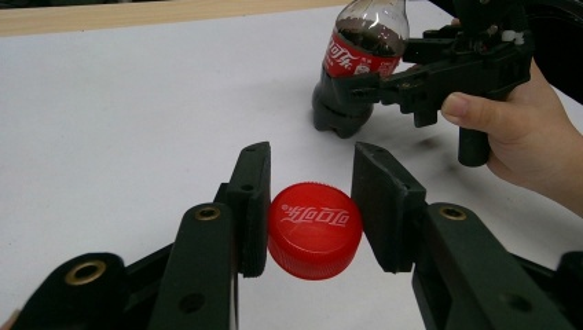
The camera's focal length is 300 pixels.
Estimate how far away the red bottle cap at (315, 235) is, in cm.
9.7
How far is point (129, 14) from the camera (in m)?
0.379
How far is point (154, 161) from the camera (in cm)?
24.8
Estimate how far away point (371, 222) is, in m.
0.094
